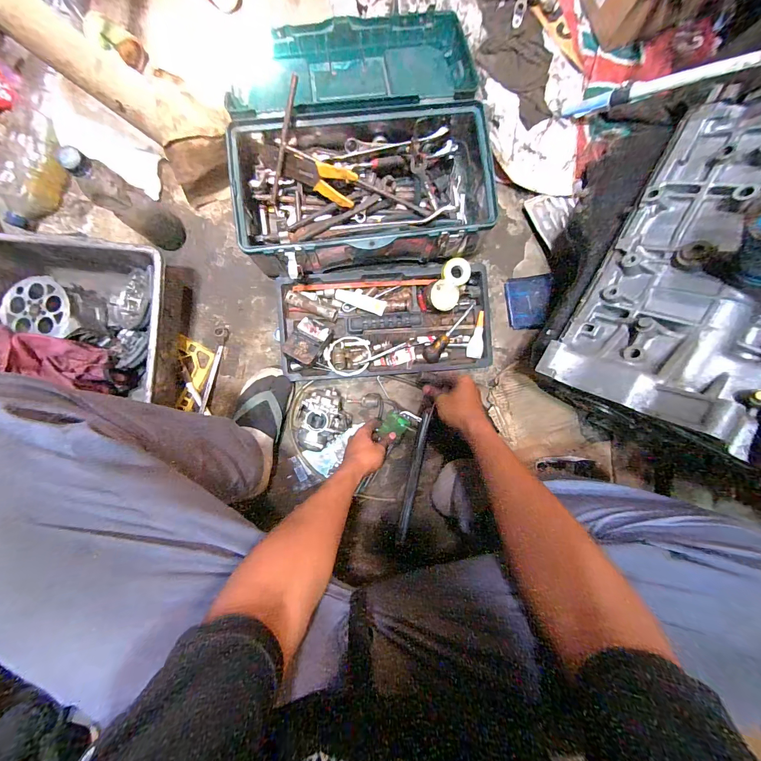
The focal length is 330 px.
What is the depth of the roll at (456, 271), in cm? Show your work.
Endpoints: (441, 271), (471, 271)
True size ≈ 6.1 cm
Size in pixels = 471 − 441 = 30 px
Depth = focal length × true size ÷ size in pixels = 330 × 6.1 ÷ 30 = 67.1 cm
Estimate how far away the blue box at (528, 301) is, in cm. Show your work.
Endpoints: (528, 277), (528, 329)
True size ≈ 11.5 cm
Size in pixels = 329 − 277 = 52 px
Depth = focal length × true size ÷ size in pixels = 330 × 11.5 ÷ 52 = 73.0 cm
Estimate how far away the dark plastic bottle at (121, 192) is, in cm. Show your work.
Endpoints: (57, 152), (185, 242)
True size ≈ 27.2 cm
Size in pixels = √((185 − 57)² + (242 − 152)²) = 156 px
Depth = focal length × true size ÷ size in pixels = 330 × 27.2 ÷ 156 = 57.5 cm
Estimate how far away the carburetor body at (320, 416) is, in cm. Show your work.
Endpoints: (321, 388), (321, 450)
True size ≈ 12.4 cm
Size in pixels = 450 − 388 = 62 px
Depth = focal length × true size ÷ size in pixels = 330 × 12.4 ÷ 62 = 66.0 cm
